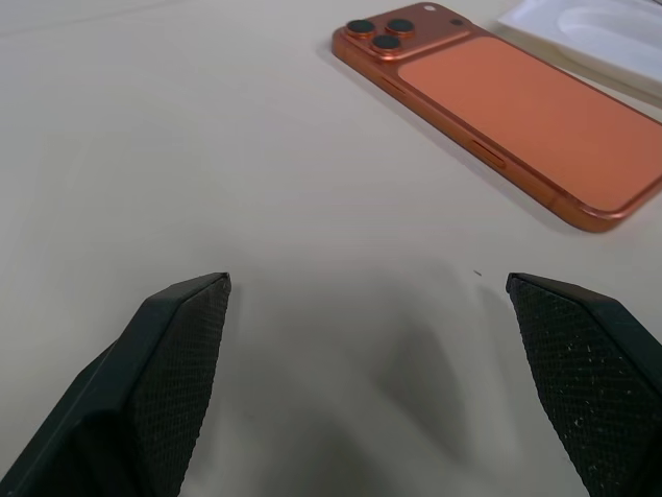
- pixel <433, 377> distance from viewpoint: 102 mm
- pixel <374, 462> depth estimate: 90 mm
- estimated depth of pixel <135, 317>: 69 mm
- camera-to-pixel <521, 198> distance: 145 mm
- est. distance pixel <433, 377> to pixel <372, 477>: 28 mm
